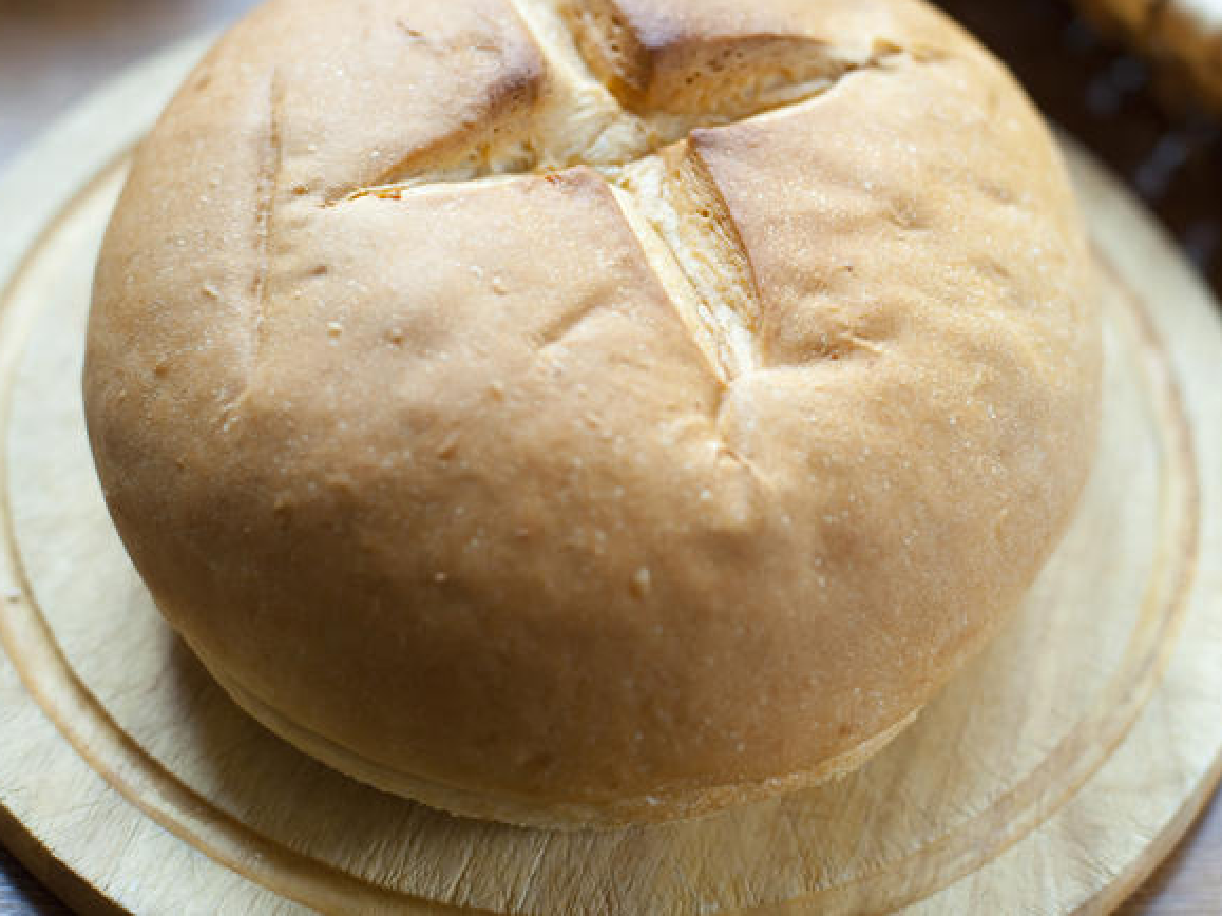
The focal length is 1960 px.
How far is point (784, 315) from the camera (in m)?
0.388
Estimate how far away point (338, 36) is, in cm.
41.7
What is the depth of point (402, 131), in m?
0.397
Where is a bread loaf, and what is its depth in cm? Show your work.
Pixel: (592, 366)
Edges: (93, 399), (1090, 323)
Size in pixels = √((1090 − 93)² + (399 − 323)²) = 1000 px
Actual size ≈ 19.5 cm
Distance from the camera = focal length × actual size / size in pixels = 1960 × 19.5 / 1000 = 38.2 cm
